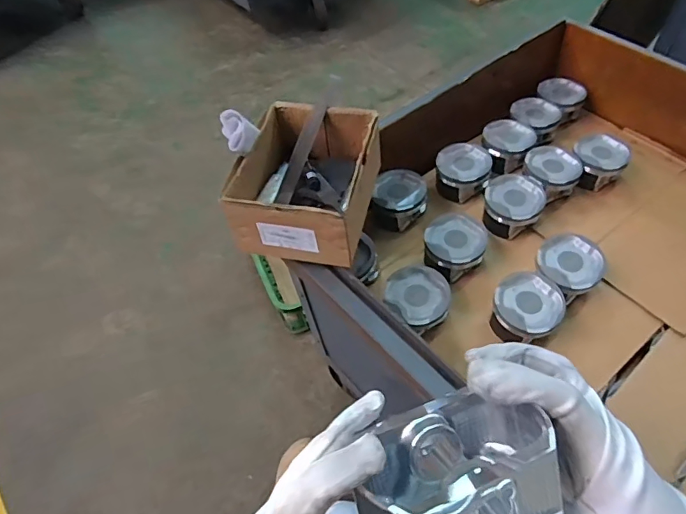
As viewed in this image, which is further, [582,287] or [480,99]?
[480,99]

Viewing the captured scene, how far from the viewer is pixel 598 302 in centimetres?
66.2

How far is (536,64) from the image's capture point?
874mm

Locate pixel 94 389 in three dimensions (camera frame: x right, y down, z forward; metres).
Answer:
(-0.628, 0.338, 1.265)

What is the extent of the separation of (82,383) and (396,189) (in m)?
1.002

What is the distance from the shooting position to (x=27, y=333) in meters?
1.346

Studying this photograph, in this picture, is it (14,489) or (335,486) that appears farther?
(14,489)

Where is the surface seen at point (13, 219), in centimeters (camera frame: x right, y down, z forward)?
(-105.3, -12.0, 162.3)

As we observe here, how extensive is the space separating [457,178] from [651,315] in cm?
35.2

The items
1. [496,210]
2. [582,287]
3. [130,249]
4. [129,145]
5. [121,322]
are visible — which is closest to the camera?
[582,287]

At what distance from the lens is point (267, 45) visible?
2.167 metres

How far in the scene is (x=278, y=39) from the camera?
84.51 inches

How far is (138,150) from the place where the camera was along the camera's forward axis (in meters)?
1.760

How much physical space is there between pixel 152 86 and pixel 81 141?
0.387 metres

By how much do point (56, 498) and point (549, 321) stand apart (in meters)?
1.143

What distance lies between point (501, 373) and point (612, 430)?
0.204 ft

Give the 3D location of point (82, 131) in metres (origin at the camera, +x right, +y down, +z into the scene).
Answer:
(-0.969, -0.470, 1.866)

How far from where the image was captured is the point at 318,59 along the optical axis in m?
2.078

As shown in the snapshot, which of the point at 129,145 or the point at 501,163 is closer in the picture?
the point at 501,163

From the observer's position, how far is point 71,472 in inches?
45.61

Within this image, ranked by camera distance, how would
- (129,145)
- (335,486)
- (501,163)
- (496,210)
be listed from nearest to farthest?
1. (335,486)
2. (496,210)
3. (501,163)
4. (129,145)

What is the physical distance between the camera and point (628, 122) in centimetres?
88.3

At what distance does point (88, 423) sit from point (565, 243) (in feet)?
3.885
